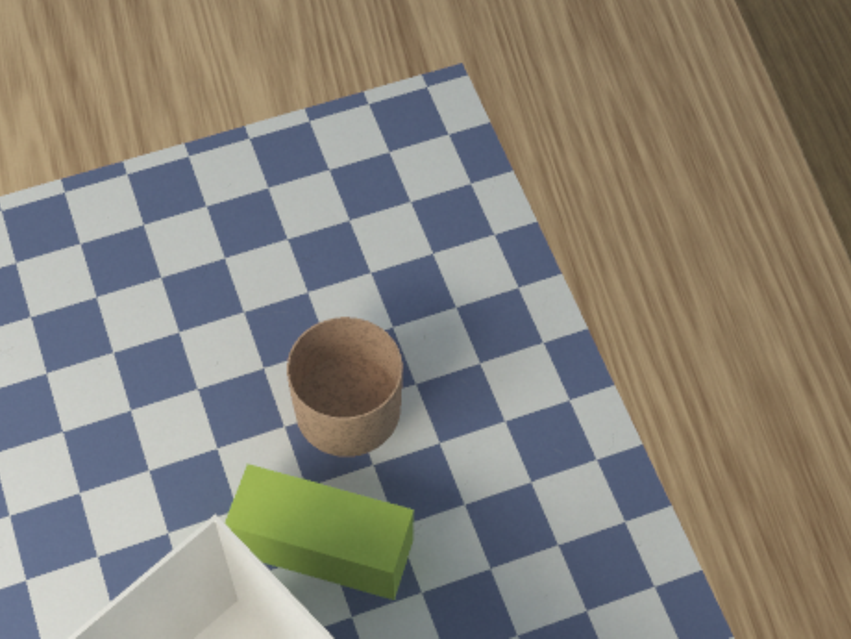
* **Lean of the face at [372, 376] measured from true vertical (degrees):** 89
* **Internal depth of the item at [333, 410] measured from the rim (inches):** 1.5
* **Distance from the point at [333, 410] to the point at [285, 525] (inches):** 3.3
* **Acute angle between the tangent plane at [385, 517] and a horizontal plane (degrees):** 0
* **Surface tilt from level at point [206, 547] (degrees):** 90
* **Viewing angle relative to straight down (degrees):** 29
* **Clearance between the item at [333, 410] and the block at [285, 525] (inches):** 1.2
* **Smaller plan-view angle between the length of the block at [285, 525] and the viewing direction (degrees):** 74
